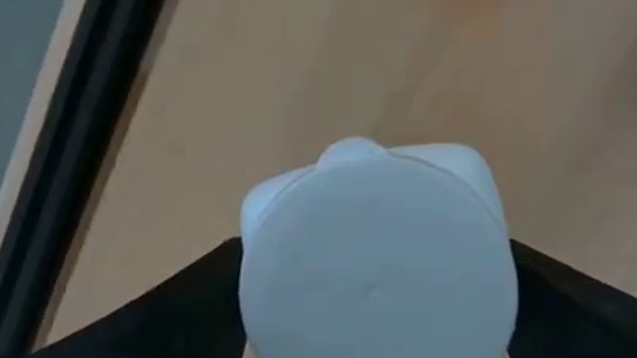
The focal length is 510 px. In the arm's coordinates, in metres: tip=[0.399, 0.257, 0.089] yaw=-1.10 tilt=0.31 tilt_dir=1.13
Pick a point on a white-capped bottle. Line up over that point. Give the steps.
White-capped bottle: pixel (375, 282)
Where the gripper would land: (379, 266)
Offset right in the image ≈ 0.004 m
Offset up in the image ≈ 0.008 m, ignoring height (the point only appears below the landing spot because of the viewpoint)
Image right, in the arm's axes = (cos(yaw), sin(yaw)) = (cos(-1.10), sin(-1.10)) = (0.454, -0.891)
Image up, in the arm's axes = (-sin(yaw), cos(yaw)) = (0.891, 0.454)
Move = offset right · image right + offset up · image up = 0.004 · (0.454, -0.891) + 0.008 · (0.891, 0.454) = (0.009, 0.000) m
Target = tip + move = (0.399, 0.257) + (0.009, 0.000) = (0.408, 0.257) m
Distance to move = √(0.009² + 0.000²) = 0.009 m
Lined up already (within 0.02 m)? 0.009 < 0.02, so yes
